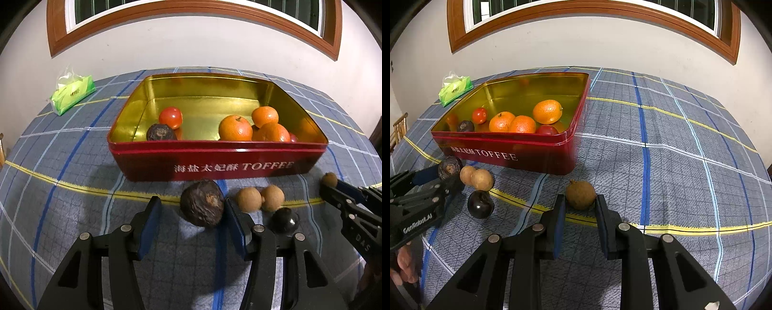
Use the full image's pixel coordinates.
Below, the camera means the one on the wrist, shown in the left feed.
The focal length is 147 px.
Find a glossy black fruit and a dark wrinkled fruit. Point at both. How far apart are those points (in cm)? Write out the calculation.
Glossy black fruit: pixel (284, 219), depth ≈ 9.6 cm
Dark wrinkled fruit: pixel (202, 206), depth ≈ 9.8 cm
Gap in the image plane ≈ 7.0 cm
Depth gap = 9.8 - 9.6 = 0.2 cm
Distance = √(gap in the image plane² + depth gap²) = √(7.0² + 0.2²) = 7.0 cm
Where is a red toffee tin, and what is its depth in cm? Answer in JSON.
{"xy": [215, 164], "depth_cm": 12.4}
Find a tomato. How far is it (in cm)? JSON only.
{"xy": [170, 117], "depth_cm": 17.3}
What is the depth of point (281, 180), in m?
0.140
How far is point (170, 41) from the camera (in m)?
0.432
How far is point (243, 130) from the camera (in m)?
0.150
